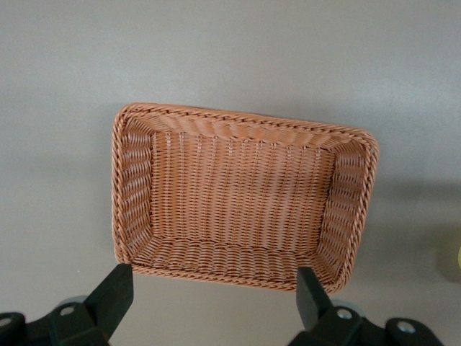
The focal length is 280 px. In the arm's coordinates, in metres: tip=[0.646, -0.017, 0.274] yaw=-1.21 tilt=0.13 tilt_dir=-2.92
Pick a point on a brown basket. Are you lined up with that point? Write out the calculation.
Brown basket: at (229, 197)
Going straight down, the gripper lands at: (229, 178)
Gap right in the image ≈ 0.000 m
Gap up in the image ≈ -0.031 m
Image right, in the arm's axes = (cos(yaw), sin(yaw)) = (cos(-1.21), sin(-1.21)) = (0.353, -0.936)
Image up, in the arm's axes = (-sin(yaw), cos(yaw)) = (0.936, 0.353)
Move = gap right × image right + gap up × image up = 0.000 × (0.353, -0.936) + (-0.031) × (0.936, 0.353) = (-0.029, -0.011) m
Goal = tip + move = (0.646, -0.017) + (-0.029, -0.011) = (0.617, -0.028) m
Length of the move = √((-0.029)² + (-0.011)²) = 0.031 m
Lined up (within 0.02 m)? 0.031 ≥ 0.02, so no
